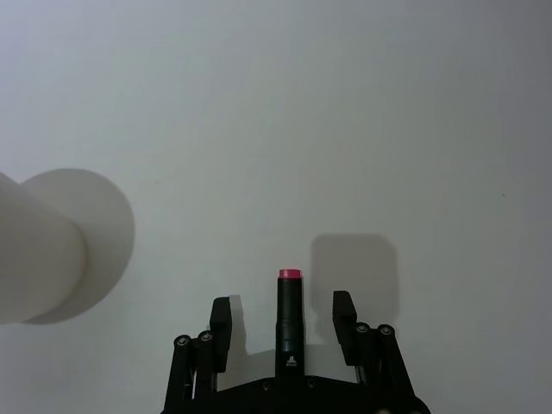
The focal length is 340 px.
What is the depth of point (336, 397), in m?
0.110
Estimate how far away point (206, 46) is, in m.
0.238
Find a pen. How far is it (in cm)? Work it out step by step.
Pixel: (291, 302)
Opposite edges: (276, 323), (304, 323)
Size in pixels = 304 − 276 = 28 px
Actual size ≈ 1.5 cm
Depth = focal length × actual size ÷ size in pixels = 340 × 1.5 ÷ 28 = 18.2 cm
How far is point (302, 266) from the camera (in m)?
0.202
